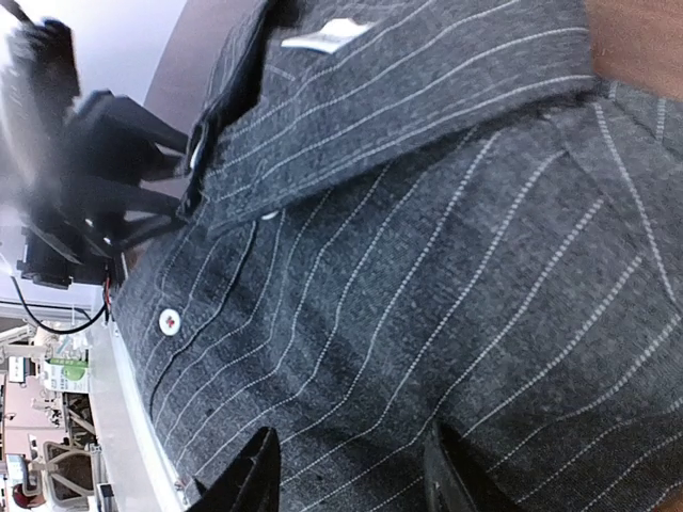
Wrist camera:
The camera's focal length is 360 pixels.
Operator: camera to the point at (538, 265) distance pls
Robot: Approximately 83 millimetres.
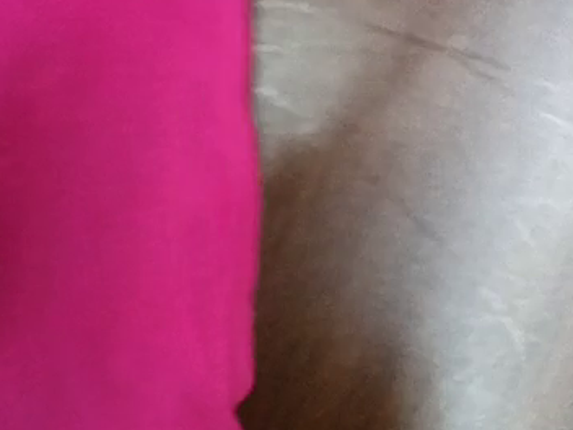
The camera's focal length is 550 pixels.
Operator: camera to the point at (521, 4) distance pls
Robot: Approximately 83 millimetres.
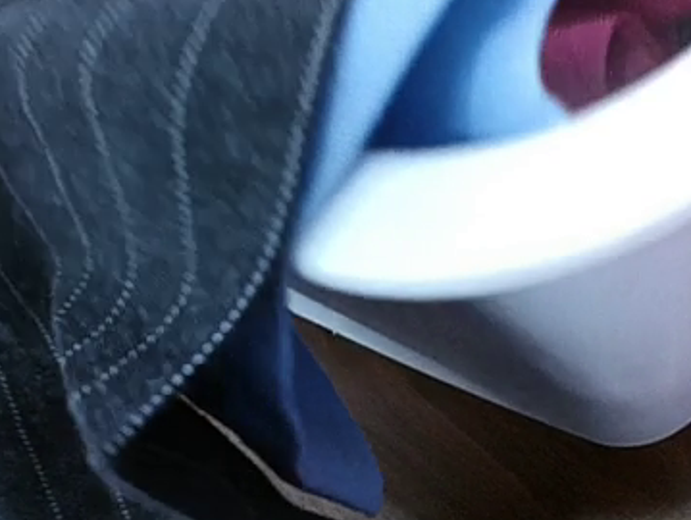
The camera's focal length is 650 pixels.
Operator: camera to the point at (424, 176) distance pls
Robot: Approximately 50 millimetres.
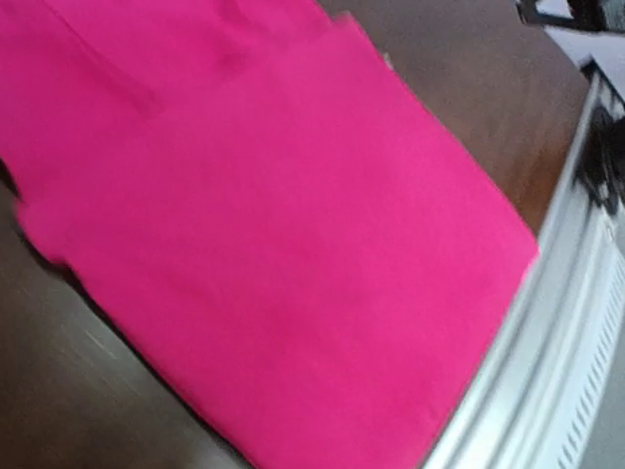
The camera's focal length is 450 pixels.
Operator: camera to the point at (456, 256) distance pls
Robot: Approximately 260 millimetres.
